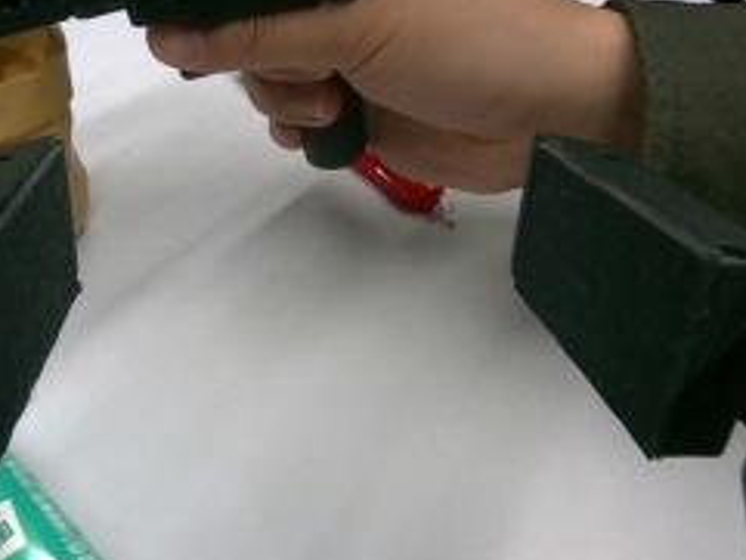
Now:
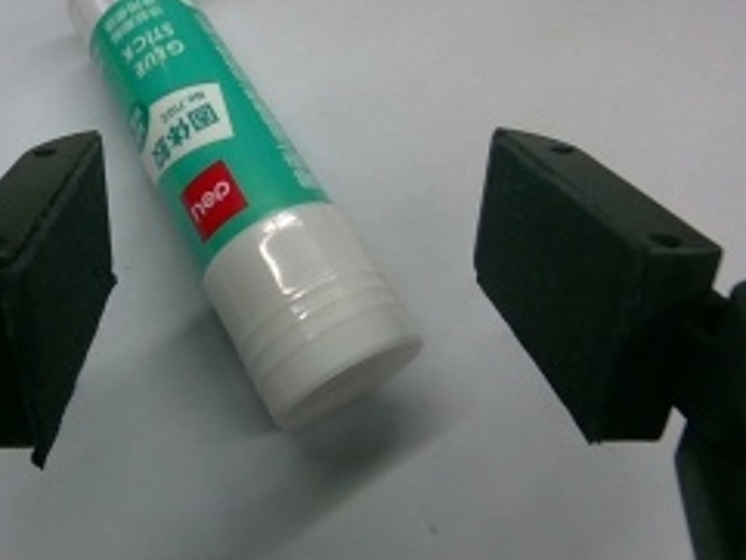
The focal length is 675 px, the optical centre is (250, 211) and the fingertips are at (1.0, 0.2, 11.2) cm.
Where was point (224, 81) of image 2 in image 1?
[14, 495]
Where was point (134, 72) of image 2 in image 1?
out of view
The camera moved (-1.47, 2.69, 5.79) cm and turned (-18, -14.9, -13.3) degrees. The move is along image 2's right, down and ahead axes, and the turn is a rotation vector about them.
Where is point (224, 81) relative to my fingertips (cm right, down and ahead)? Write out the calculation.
Match in image 1: (14, 495)
Lens distortion: small
Corrected for the turn = (14, 495) rotated by (18, 14.9, 13.3) degrees = (179, 225)
Disparity in y = 225 − 81 = 144 px
Pixels from centre = 225 − 211 = 14 px
Depth = (focal length × move down − pixels from centre × move ahead) ÷ disparity = (675 × 2.69 − 14 × 5.79) ÷ 144 = (1815.75 − 81.06) ÷ 144 = 1734.69 ÷ 144 = 12.0 cm
Right of the camera = (x − centre x) × depth ÷ focal length = (224 − 250) × 12.0 ÷ 675 = -0.5 cm
Down from the camera = (y − centre y) × depth ÷ focal length = (81 − 211) × 12.0 ÷ 675 = -2.3 cm
From the fingertips = (right, down, depth) − fingertips = (-0.5, -2.3, 12.0) − (1.0, 0.2, 11.2) = (-1.5, -2.5, 0.8) cm
Would closing now pinch that exact spot? no
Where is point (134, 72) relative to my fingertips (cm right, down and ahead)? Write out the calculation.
Match in image 1: out of view, so can't triangulate
Depth ≈ 12.3 cm
Right of the camera = (x − centre x) × depth ÷ focal length = (134 − 250) × 12.3 ÷ 675 = -2.1 cm
Down from the camera = (y − centre y) × depth ÷ focal length = (72 − 211) × 12.3 ÷ 675 = -2.5 cm
From the fingertips = (right, down, depth) − fingertips = (-2.1, -2.5, 12.3) − (1.0, 0.2, 11.2) = (-3.1, -2.7, 1.1) cm
Would closing now pinch that exact spot? no
